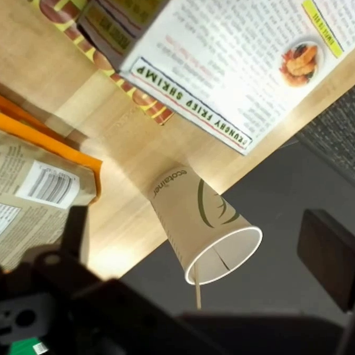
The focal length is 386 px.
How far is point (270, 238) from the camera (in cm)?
156.7
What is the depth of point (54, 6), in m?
0.198
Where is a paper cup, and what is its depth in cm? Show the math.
Position in the image: (195, 211)
Endpoints: (149, 190), (237, 267)
Size in pixels = sqrt((237 - 149)^2 + (267 - 190)^2) = 117 px
Real size ≈ 12.8 cm
Depth = focal length * real size / size in pixels = 386 * 12.8 / 117 = 42.2 cm
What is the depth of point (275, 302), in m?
1.360
